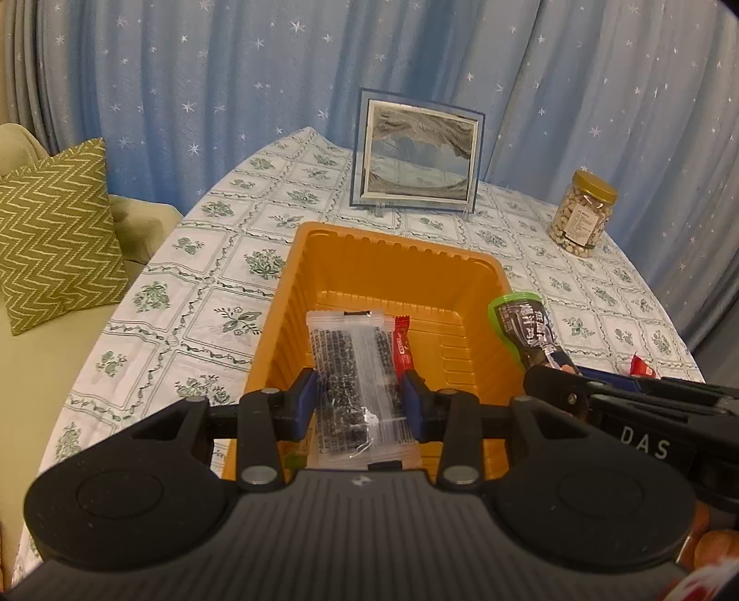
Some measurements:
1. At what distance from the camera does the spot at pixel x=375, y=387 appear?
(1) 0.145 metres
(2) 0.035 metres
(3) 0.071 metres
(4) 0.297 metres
1
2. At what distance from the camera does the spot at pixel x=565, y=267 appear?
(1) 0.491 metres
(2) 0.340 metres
1
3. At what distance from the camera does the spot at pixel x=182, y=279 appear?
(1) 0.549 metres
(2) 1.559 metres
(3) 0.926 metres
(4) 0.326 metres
4
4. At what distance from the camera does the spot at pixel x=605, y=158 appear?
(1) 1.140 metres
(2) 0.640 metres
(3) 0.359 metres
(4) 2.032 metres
2
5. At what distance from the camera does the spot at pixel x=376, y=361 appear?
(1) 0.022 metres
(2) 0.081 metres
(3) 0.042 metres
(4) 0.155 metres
4
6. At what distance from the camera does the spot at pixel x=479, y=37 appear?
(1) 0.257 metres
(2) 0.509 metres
2
